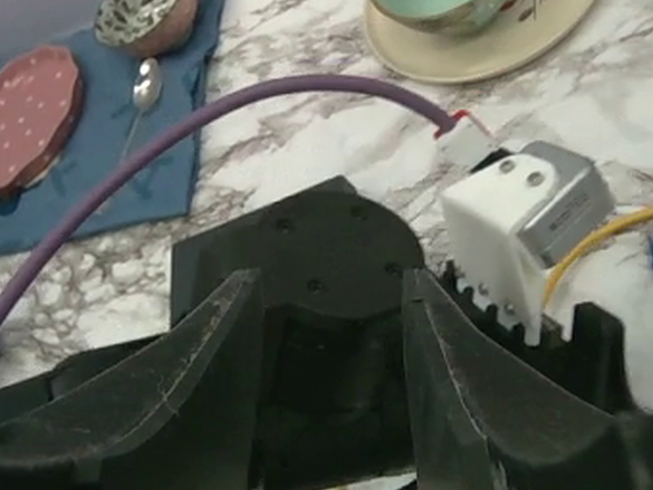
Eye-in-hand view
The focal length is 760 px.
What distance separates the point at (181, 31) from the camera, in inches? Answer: Looks like 29.1 inches.
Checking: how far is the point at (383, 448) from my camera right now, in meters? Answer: The depth is 0.287 meters.
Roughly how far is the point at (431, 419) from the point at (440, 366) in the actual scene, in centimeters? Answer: They're about 0.9 centimeters apart.
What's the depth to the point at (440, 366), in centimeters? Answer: The point at (440, 366) sits about 9.7 centimeters away.
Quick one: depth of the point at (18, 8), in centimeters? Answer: 87.2 centimeters.
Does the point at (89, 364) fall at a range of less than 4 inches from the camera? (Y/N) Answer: N.
